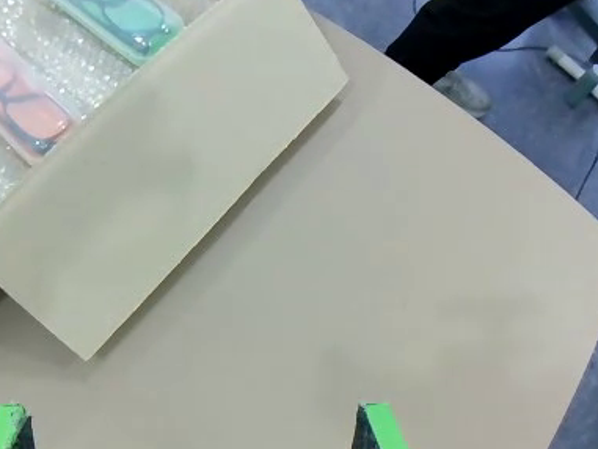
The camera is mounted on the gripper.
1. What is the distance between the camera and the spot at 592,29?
188.5 centimetres.
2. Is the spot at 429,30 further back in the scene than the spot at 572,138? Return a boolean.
False
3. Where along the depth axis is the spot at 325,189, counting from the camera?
49.4 centimetres.
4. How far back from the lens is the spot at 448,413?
44.9 centimetres.
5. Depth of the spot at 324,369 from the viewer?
44.2 centimetres.
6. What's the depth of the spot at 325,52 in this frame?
49.0 centimetres.
